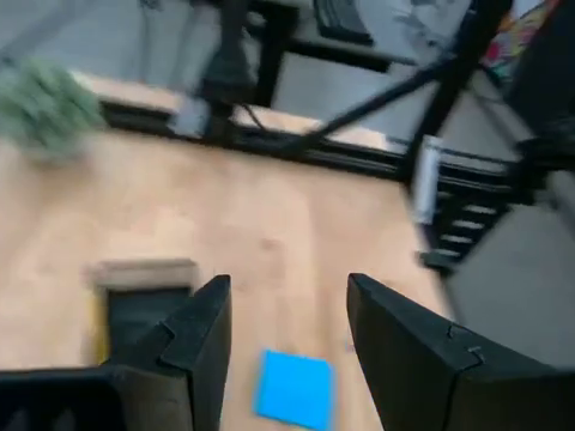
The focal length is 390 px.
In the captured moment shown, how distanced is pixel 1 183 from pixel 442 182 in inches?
29.16

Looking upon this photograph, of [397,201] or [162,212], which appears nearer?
[162,212]

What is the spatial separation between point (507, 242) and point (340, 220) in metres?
1.821

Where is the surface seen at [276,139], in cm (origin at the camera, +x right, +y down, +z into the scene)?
(-2.3, -14.3, 73.2)

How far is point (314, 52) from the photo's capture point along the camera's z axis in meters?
1.084

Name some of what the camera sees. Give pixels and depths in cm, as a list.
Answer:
- fuzzy green plant [48, 108]: 48.2 cm

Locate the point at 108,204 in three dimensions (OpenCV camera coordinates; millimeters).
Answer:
(-259, -16, 539)

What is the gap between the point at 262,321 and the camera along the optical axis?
0.463m

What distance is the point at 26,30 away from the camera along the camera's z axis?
263.9 cm

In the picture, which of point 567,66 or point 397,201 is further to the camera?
point 567,66

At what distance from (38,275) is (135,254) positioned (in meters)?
0.114

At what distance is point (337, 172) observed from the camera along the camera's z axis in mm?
735

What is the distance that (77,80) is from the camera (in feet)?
1.743

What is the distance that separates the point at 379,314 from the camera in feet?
0.282

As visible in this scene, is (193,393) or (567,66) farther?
(567,66)

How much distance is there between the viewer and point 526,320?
172.2cm

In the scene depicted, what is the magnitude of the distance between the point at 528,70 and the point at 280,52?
2.973 m

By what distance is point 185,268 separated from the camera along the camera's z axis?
0.479 meters
